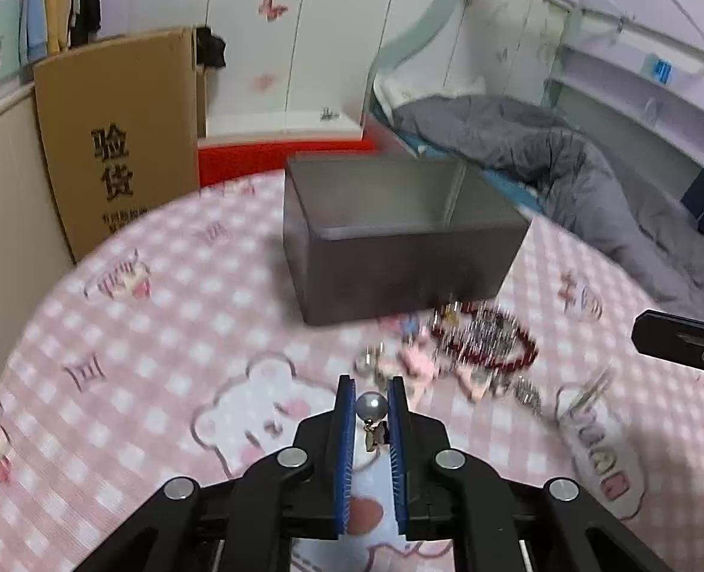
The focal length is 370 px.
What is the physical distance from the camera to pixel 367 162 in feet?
0.829

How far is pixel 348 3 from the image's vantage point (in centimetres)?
127.4

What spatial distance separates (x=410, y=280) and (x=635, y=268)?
0.692 meters

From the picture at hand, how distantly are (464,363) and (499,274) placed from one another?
0.070 m

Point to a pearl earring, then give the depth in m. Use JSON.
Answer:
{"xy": [372, 406], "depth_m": 0.114}

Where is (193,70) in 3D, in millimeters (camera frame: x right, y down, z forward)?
(-485, -652, 904)

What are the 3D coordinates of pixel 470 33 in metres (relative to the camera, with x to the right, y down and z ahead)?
(0.582, -1.298, 1.489)

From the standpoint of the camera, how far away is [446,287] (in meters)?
0.229

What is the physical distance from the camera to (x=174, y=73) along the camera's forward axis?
2.368 feet

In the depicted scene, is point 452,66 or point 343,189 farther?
point 452,66

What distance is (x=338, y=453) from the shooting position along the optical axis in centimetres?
8.2

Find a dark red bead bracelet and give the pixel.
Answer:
(519, 355)

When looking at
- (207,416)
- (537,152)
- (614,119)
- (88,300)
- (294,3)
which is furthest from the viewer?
(614,119)

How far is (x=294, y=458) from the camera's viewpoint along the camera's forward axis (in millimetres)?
78

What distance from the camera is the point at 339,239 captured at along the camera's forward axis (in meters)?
0.177

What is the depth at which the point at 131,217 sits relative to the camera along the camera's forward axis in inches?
36.89

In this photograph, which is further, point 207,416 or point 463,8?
point 463,8

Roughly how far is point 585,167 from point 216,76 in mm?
1462

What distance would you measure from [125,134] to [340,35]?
3.539 ft
